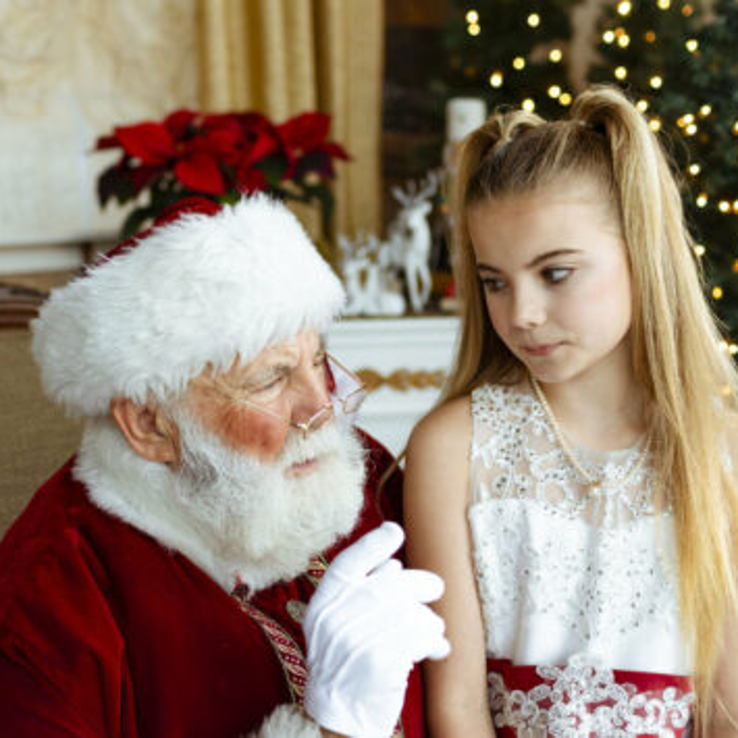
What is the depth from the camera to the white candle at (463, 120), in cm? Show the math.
Edges: (457, 97), (457, 143)
True span across the view ≈ 13.1 cm
Span in the image = 143 - 97 = 46 px
Focal length ≈ 1000 px
Distance = focal length * true span / span in the image = 1000 * 13.1 / 46 = 284.8 cm
